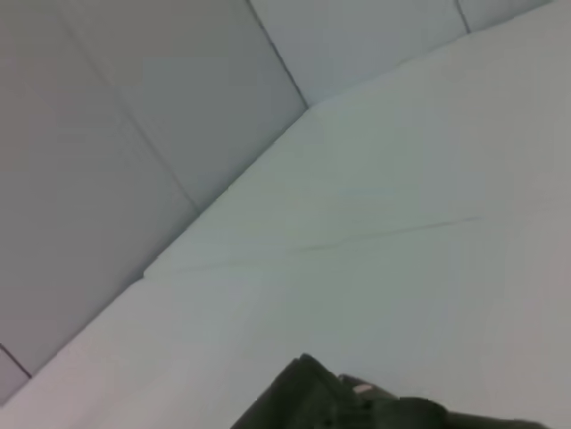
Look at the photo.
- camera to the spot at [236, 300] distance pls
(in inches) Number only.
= 23.2
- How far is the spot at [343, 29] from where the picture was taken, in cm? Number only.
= 108.3
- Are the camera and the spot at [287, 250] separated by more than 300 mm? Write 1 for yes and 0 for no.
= 1
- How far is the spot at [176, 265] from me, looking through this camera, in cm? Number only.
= 82.7
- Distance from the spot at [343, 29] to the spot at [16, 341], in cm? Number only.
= 80.2
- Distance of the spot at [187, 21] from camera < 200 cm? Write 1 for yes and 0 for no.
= 1
